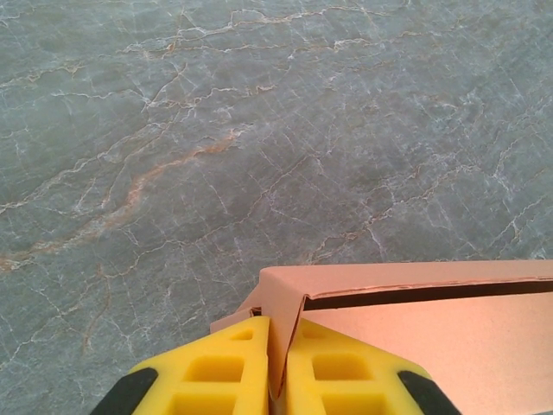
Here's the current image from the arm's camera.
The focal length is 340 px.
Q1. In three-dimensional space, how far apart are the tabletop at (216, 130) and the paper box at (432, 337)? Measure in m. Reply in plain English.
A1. Roughly 0.179 m in a straight line.

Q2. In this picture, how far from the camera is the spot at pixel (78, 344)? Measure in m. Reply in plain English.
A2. Maybe 0.170 m.

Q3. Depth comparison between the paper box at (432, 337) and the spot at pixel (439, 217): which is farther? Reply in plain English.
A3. The spot at pixel (439, 217) is further away.

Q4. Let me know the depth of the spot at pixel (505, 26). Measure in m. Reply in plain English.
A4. Around 0.393 m.

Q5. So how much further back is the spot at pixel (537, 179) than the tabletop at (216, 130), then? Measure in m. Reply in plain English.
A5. Just about 0.075 m.

